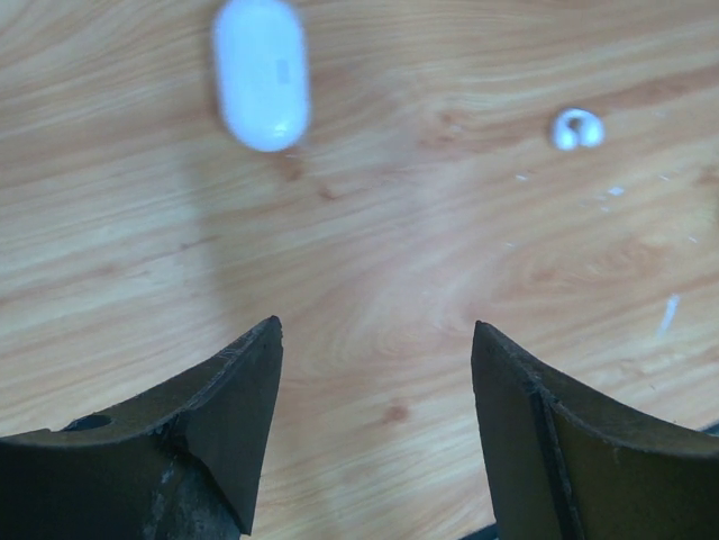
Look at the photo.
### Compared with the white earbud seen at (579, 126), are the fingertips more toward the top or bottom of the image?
The fingertips are nearer the bottom of the image than the white earbud seen at (579, 126).

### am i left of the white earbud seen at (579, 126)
yes

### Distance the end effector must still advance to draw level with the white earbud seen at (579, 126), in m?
The fingertips would draw level with the white earbud seen at (579, 126) after a forward move of 0.165 m.

